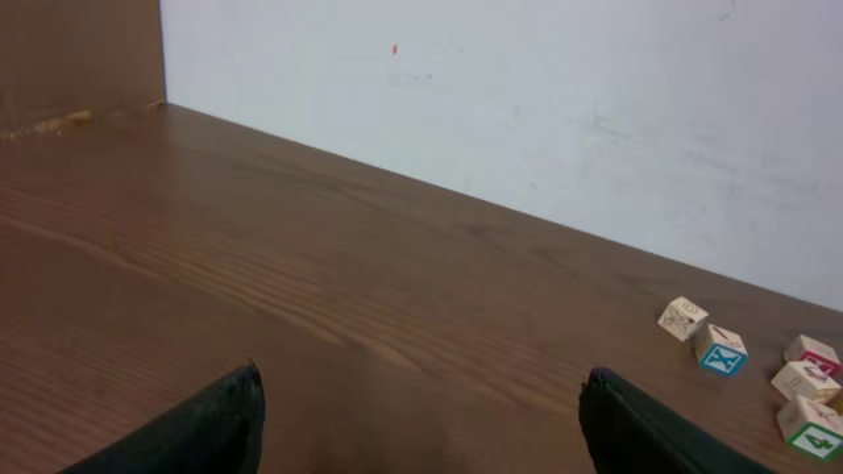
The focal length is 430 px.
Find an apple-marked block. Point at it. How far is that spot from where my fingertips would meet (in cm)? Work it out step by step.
Where the fingertips would meet: pixel (420, 389), depth ≈ 9.5 cm
Apple-marked block: pixel (682, 316), depth ≈ 42.8 cm
Ahead = object depth − fingertip depth = 42.8 − 9.5 = 33.3 cm
Right of the fingertips ≈ 26.2 cm
Down from the fingertips ≈ 4.5 cm
Total distance = √(ahead² + right² + down²) = √(33.3² + 26.2² + 4.5²) = 42.6 cm
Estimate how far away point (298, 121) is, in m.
0.638
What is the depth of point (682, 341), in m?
0.432
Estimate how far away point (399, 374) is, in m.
0.316
